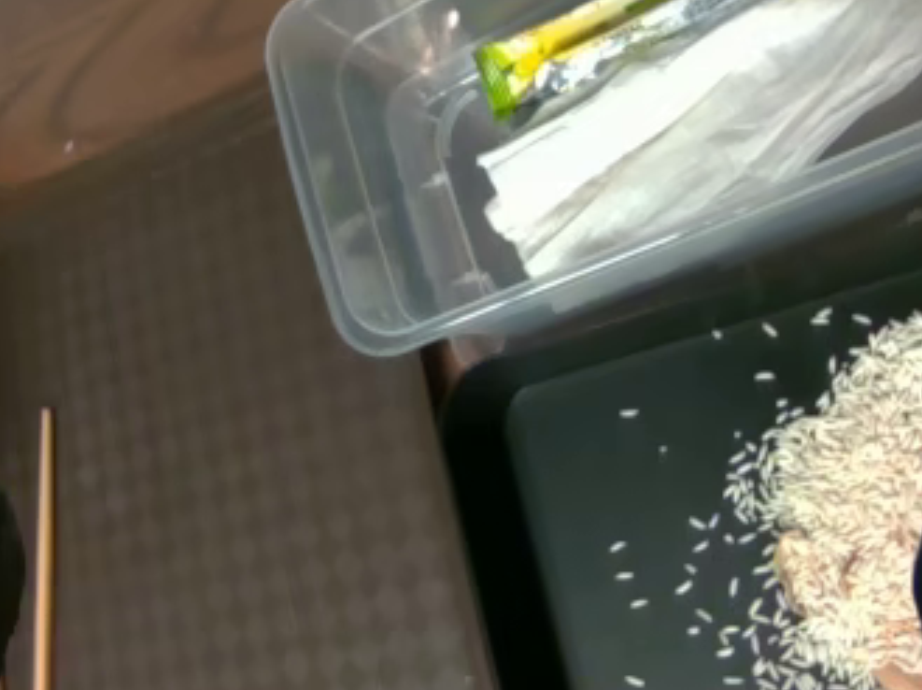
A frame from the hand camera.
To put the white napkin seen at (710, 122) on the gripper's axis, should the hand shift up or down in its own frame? Down.
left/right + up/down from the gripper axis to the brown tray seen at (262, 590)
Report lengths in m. Left 0.088 m, then down 0.237 m.
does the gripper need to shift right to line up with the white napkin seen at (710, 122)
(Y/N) Y.
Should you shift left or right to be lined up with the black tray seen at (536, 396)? Right.
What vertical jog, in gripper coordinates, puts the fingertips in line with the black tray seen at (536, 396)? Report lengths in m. Down 0.140 m.
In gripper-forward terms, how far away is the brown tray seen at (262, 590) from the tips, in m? 0.226 m.
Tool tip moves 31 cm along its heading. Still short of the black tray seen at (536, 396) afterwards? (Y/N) N.
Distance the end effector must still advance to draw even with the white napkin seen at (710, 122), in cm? 25.7 cm.
